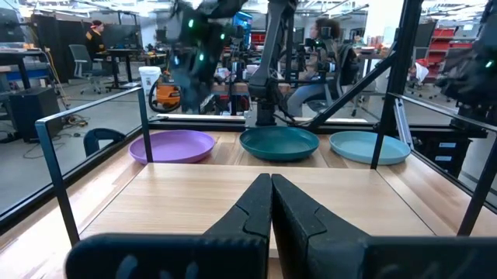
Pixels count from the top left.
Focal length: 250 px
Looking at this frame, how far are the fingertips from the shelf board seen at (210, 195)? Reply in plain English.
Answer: From the end effector fingertips to the shelf board seen at (210, 195) it is 343 millimeters.
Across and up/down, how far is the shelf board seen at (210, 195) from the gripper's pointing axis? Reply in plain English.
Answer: The in-plane displacement from the gripper axis to the shelf board seen at (210, 195) amounts to 80 millimeters to the left and 181 millimeters down.
